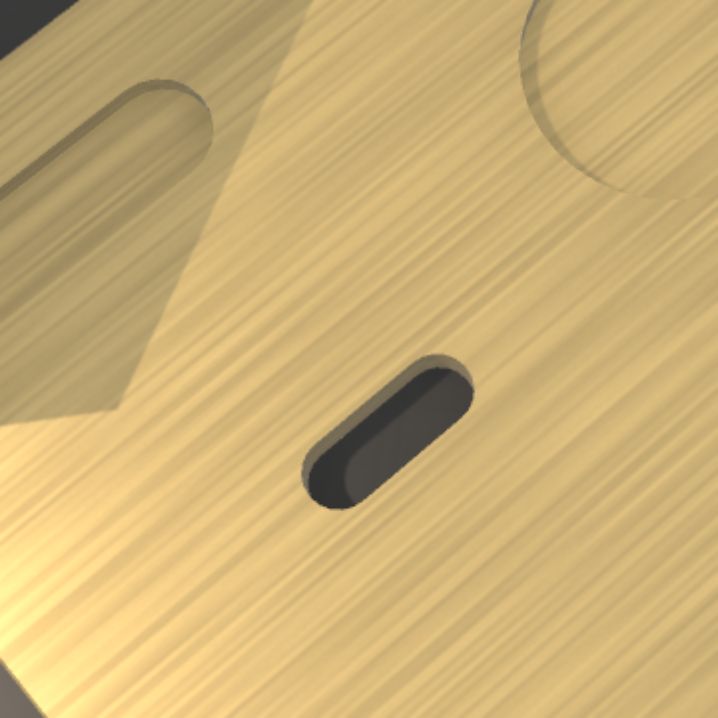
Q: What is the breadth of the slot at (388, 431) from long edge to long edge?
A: 1 cm
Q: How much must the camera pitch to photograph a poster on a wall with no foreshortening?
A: 75 degrees
